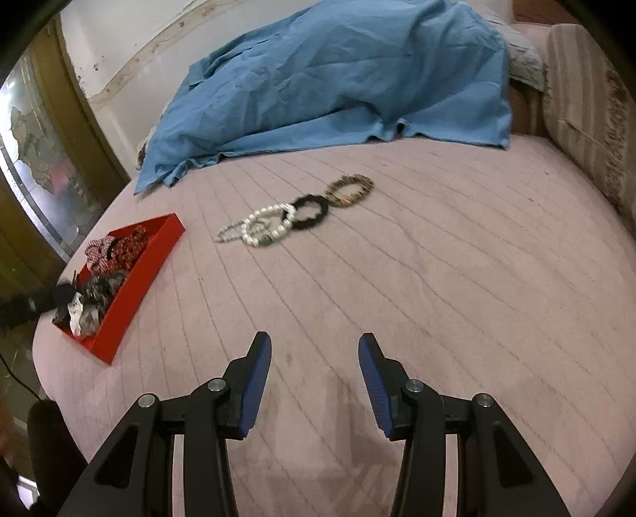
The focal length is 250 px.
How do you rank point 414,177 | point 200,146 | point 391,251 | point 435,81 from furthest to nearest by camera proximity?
point 200,146 → point 435,81 → point 414,177 → point 391,251

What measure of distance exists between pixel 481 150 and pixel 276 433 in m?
0.466

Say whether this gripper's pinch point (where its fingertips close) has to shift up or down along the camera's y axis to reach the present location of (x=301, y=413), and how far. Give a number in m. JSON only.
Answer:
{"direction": "down", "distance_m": 0.057}

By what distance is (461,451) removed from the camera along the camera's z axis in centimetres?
5.7

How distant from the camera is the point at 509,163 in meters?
0.260

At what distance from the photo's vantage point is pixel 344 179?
30.3cm

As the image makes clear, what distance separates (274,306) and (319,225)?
10.8cm

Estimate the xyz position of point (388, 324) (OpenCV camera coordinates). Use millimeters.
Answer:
(56, 37, 173)

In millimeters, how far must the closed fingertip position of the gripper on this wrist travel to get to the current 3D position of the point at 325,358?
47

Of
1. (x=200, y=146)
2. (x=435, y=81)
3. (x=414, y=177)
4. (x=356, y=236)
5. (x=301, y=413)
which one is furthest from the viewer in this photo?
(x=200, y=146)

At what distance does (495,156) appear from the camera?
0.279m

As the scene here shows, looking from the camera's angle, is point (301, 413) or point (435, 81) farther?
point (435, 81)

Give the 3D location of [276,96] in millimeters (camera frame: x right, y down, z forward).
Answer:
(-77, -368, 405)

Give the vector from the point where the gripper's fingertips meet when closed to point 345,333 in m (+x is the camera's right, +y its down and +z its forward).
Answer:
(0.022, 0.007, 0.048)

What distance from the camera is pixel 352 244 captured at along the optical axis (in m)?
0.235

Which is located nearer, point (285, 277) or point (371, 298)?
point (371, 298)

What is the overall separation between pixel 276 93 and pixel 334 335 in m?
0.484

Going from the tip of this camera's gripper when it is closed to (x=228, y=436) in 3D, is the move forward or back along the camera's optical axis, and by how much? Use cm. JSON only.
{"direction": "back", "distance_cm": 6.9}

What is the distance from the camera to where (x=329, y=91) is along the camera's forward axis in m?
0.376

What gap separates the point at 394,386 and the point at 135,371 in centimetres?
25.1

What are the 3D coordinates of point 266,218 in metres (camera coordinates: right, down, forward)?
(-0.060, -0.070, 0.301)

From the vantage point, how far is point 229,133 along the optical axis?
0.486 meters

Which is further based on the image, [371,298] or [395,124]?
[395,124]

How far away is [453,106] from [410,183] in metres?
0.264

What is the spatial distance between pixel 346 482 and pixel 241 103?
620mm

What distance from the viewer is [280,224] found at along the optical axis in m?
0.287

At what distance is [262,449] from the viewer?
0.428ft
